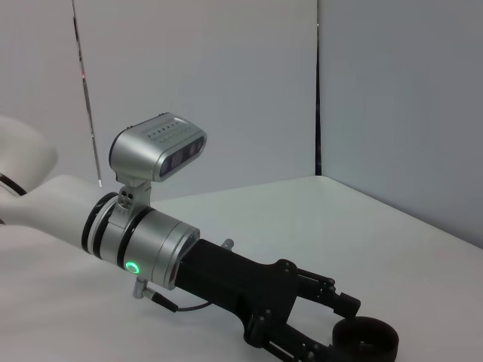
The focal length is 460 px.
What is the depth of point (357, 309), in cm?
39.6
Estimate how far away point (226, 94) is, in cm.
78.6
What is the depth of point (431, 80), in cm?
61.0
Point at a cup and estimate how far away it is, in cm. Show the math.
Location: (365, 341)
Edges: (333, 338), (398, 338)
Size in the image = 398 − 333 = 65 px
Physical size ≈ 5.3 cm
Depth = focal length × physical size ÷ size in the image = 460 × 5.3 ÷ 65 = 37.5 cm
